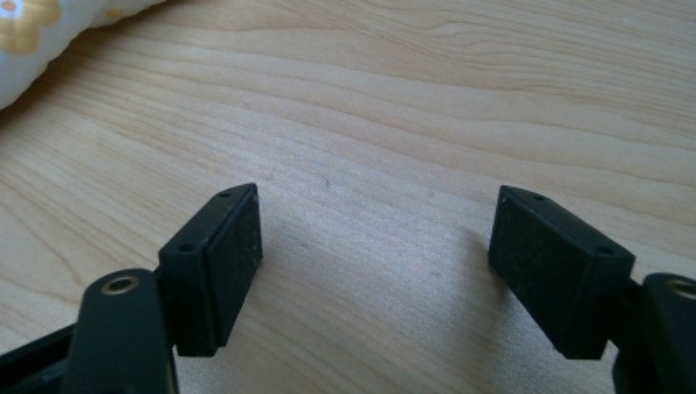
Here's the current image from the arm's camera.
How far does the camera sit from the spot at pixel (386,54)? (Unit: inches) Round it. 6 inches
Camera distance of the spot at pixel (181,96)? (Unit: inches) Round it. 5 inches
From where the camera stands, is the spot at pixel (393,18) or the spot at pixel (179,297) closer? the spot at pixel (179,297)
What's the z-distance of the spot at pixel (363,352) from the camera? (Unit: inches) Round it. 4 inches
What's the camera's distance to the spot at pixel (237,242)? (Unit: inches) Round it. 3 inches
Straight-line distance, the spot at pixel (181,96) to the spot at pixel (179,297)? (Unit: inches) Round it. 4 inches
